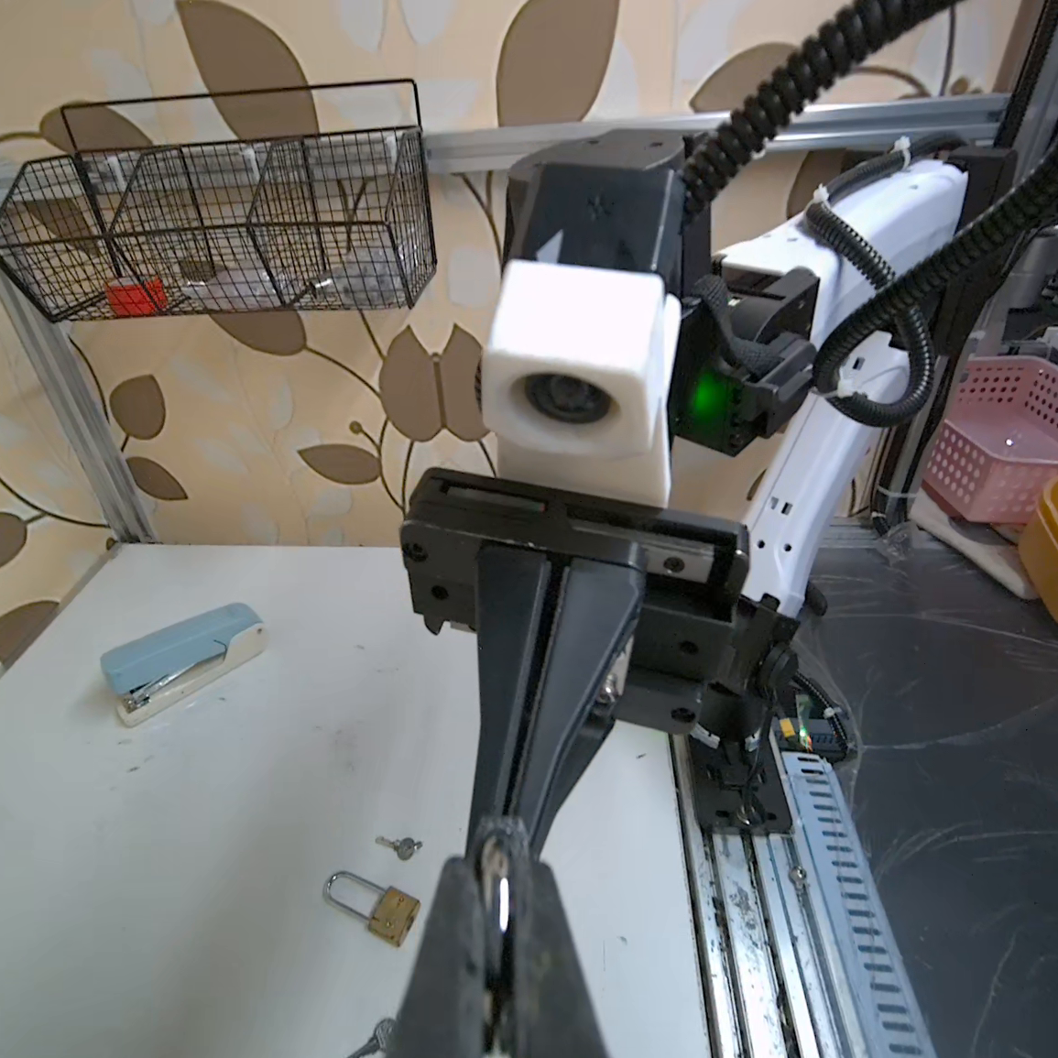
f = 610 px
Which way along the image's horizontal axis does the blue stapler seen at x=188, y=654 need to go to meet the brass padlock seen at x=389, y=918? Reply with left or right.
right
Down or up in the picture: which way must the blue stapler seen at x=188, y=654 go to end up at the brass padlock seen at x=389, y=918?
down
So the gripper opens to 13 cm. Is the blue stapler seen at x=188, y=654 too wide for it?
no
